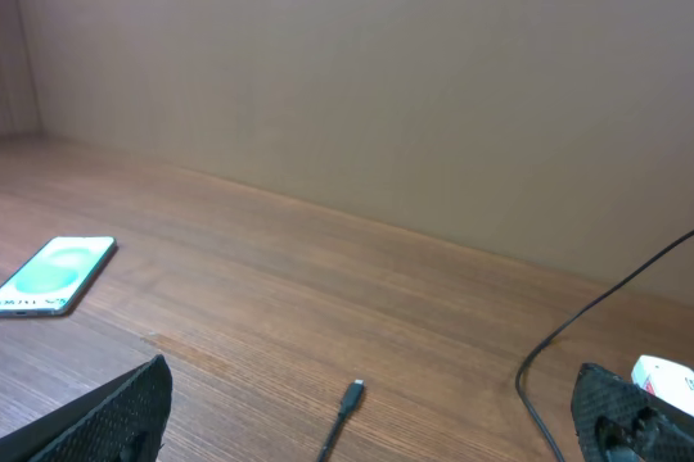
Q1. Depth reading at the phone in centimeters? Use a full sentence.
A1. The phone is at a depth of 39.0 centimeters.

Q2. distance left right from fingers to the phone in centimeters? Use a full sentence.
A2. The side-to-side move that centers the gripper on the phone is 31.6 centimeters left.

